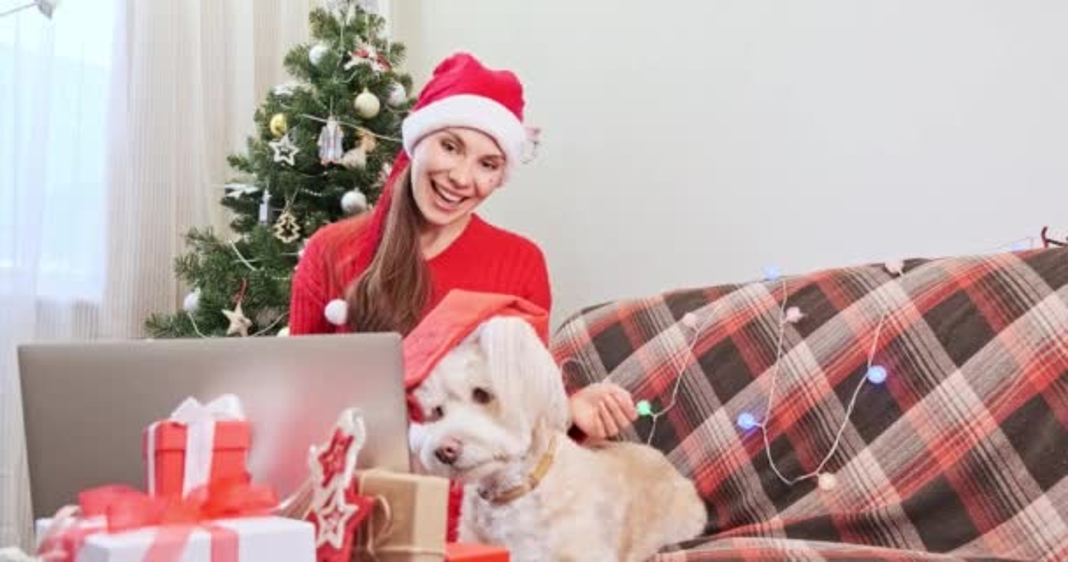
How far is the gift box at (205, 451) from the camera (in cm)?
68.1
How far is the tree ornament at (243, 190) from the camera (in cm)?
254.1
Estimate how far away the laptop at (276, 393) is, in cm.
74.4
